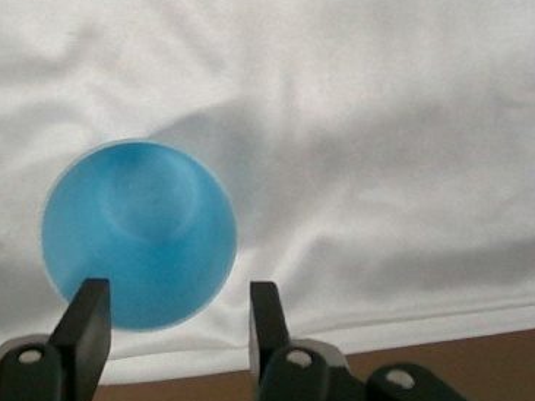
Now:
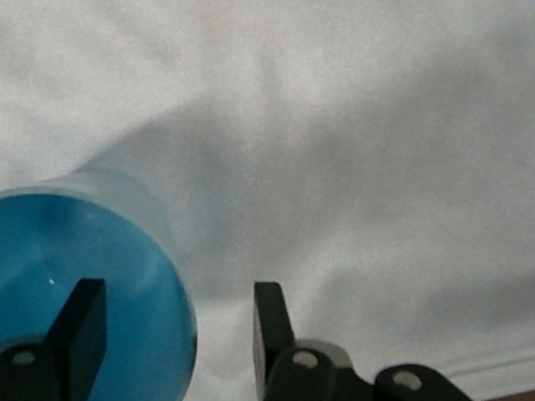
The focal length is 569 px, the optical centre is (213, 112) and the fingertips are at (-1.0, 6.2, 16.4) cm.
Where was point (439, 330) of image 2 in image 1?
[391, 286]
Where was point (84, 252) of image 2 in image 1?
[138, 202]
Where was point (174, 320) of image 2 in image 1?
[202, 260]
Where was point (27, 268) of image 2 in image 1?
[95, 210]
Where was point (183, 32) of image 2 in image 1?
[230, 50]
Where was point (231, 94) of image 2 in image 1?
[260, 98]
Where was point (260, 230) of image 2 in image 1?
[270, 200]
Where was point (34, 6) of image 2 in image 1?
[124, 18]
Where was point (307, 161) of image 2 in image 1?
[308, 154]
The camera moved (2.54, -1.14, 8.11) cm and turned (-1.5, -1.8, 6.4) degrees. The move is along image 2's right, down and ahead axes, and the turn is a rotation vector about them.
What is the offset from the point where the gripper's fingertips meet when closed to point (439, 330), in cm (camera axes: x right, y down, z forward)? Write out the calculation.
In image 1: (391, 286)
Lens distortion: small
Without the rotation = (391, 286) rotated by (1.5, 1.8, -6.4) degrees = (427, 250)
Shift in y = 250 - 330 = -80 px
Pixels from centre = 250 - 112 = 138 px
Depth = (focal length * move down - pixels from centre * move ahead) / shift = (569 * (-1.14) - 138 * 8.11) / (-80) = (-648.66 - 1119.18) / (-80) = -1767.84 / (-80) = 22.1 cm
Right of the camera = (x - centre x) * depth / focal length = (439 - 213) * 22.1 / 569 = 8.8 cm
Down from the camera = (y - centre y) * depth / focal length = (330 - 112) * 22.1 / 569 = 8.5 cm
From the fingertips = (right, down, depth) - fingertips = (8.8, 8.5, 22.1) - (-1.0, 6.2, 16.4) = (9.8, 2.3, 5.7) cm
If I closed now, would that point be between the fingertips? no
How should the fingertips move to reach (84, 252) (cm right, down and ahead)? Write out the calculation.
In image 1: (138, 202)
Lens distortion: small
Without the rotation = (138, 202) rotated by (1.5, 1.8, -6.4) degrees = (166, 193)
Shift in x = 166 - 84 = 82 px
Pixels from centre = 166 - 213 = -47 px
Depth = (focal length * move right - pixels from centre * move ahead) / shift = (569 * 2.54 - (-47) * 8.11) / 82 = (1445.26 - (-381.17)) / 82 = 1826.43 / 82 = 22.3 cm
Right of the camera = (x - centre x) * depth / focal length = (84 - 213) * 22.3 / 569 = -5.1 cm
Down from the camera = (y - centre y) * depth / focal length = (252 - 112) * 22.3 / 569 = 5.5 cm
From the fingertips = (right, down, depth) - fingertips = (-5.1, 5.5, 22.3) - (-1.0, 6.2, 16.4) = (-4.1, -0.7, 5.9) cm
If I closed now, would that point be between the fingertips? no
